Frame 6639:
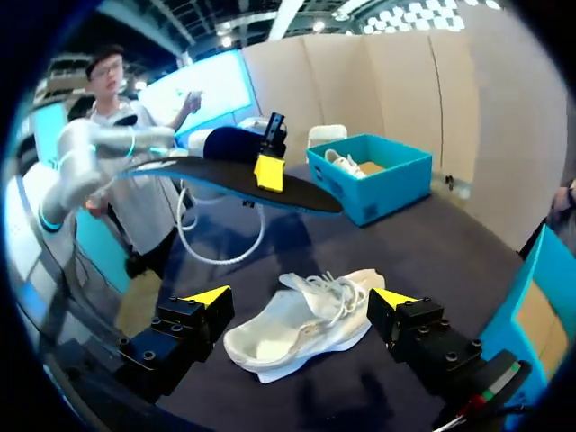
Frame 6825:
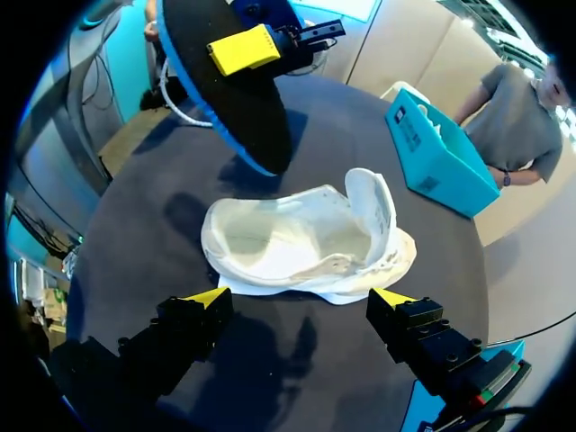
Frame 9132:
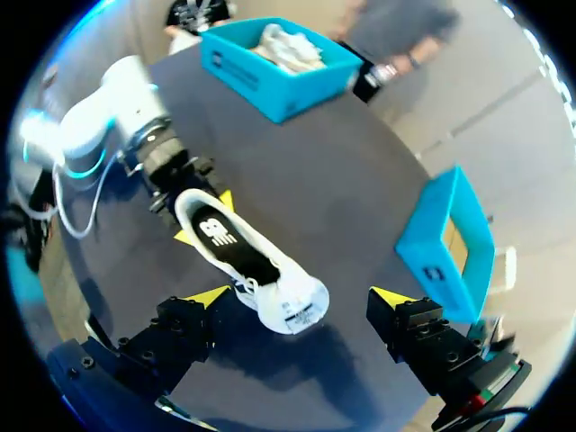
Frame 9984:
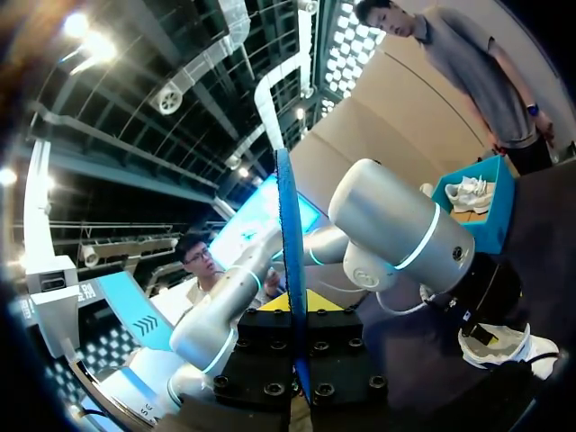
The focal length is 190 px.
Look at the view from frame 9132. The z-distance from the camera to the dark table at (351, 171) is 0.43 metres.
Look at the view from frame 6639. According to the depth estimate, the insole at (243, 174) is 0.17 metres from the camera.
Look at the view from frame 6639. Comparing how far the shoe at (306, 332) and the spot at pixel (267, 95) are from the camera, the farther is the spot at pixel (267, 95).
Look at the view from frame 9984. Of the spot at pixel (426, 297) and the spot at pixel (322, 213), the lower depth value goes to the spot at pixel (426, 297).
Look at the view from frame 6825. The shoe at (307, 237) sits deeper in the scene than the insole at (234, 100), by 0.15 metres.
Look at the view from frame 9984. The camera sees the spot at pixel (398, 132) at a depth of 1.95 metres.
